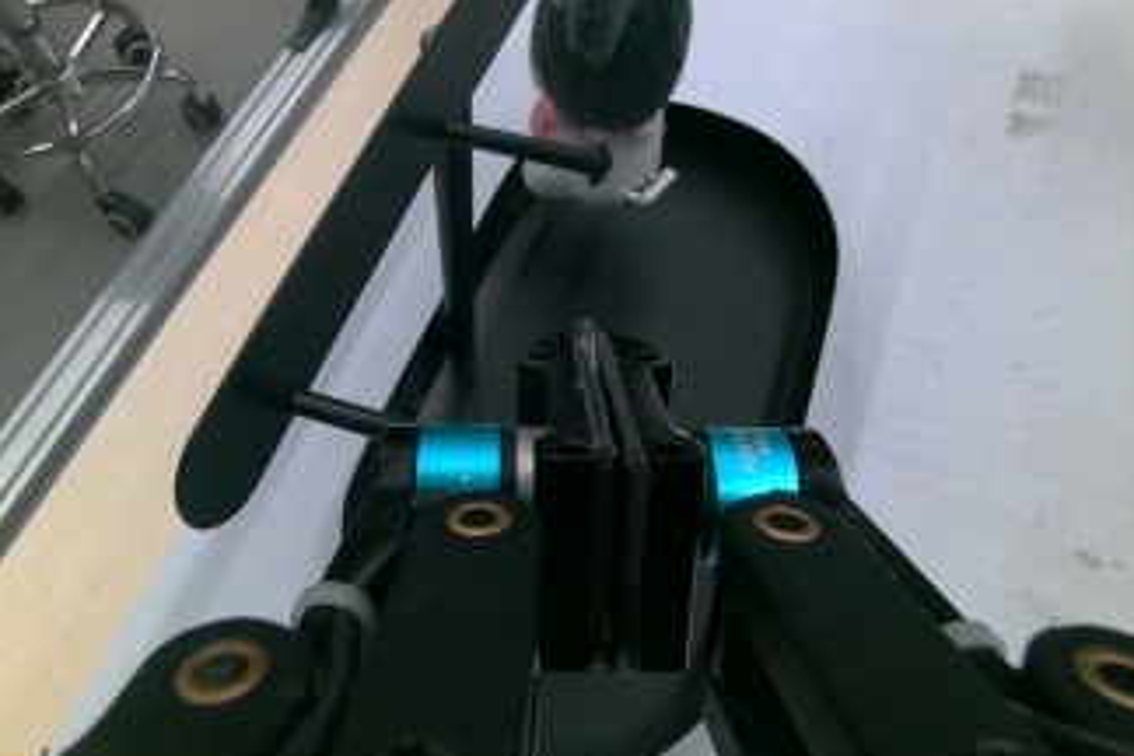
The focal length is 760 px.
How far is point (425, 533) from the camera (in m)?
0.071
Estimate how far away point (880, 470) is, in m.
0.313
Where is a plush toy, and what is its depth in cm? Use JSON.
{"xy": [610, 33], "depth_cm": 24.6}
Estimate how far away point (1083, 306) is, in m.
0.344
